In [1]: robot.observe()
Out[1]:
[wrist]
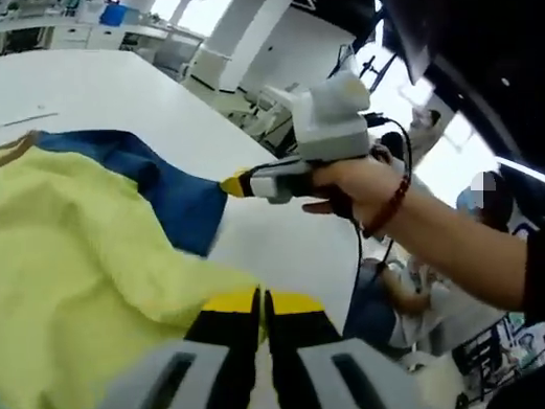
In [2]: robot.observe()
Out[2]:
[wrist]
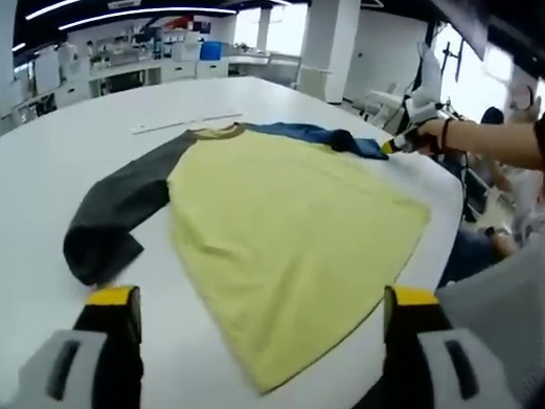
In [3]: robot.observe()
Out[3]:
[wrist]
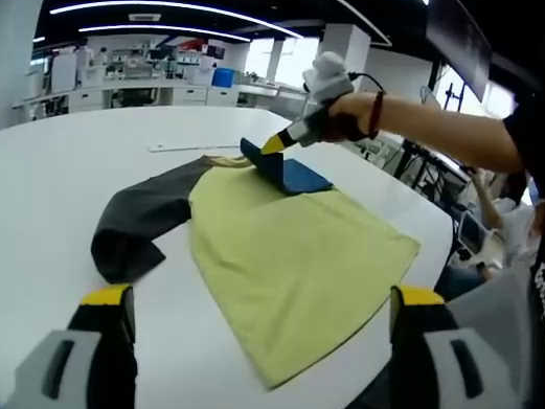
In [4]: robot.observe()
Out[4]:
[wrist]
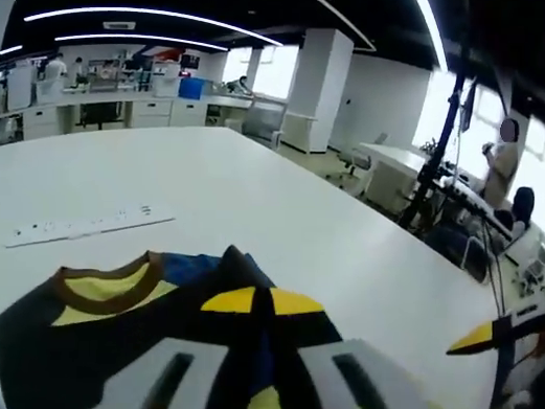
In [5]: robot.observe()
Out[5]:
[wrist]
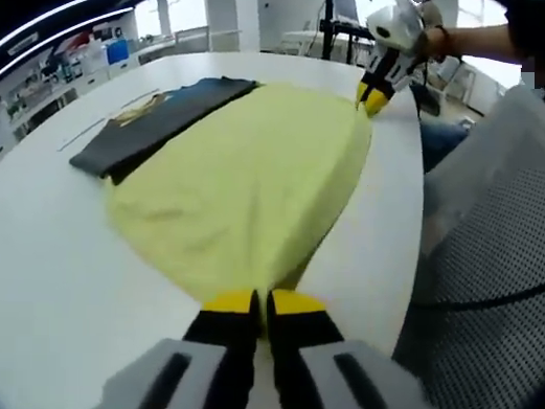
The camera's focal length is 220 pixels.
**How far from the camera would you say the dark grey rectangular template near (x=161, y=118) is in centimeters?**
29.6 centimetres

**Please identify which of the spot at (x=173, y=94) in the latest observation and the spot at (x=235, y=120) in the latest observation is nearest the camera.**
the spot at (x=235, y=120) in the latest observation

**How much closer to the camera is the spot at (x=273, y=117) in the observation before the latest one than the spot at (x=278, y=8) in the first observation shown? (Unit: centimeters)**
61.9 centimetres

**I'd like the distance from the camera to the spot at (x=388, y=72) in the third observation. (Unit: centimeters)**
391.6 centimetres

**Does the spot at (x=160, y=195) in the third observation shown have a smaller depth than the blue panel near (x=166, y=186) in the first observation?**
no

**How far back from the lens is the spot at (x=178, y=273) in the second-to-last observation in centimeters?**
21.9 centimetres

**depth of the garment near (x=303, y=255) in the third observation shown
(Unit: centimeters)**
29.4 centimetres

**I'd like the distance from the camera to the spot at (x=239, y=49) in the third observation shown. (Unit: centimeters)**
606.7 centimetres

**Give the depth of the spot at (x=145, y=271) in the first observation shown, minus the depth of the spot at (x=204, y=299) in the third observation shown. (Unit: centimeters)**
-3.8 centimetres

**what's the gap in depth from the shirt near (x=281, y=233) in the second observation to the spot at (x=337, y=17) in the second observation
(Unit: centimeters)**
266.9 centimetres

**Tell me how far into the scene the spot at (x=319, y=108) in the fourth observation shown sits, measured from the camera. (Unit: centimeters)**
360.2 centimetres

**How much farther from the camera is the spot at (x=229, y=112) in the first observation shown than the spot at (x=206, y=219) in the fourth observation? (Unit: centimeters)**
253.6 centimetres

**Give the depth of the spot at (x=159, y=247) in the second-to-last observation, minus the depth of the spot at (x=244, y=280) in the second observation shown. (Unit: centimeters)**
5.4 centimetres

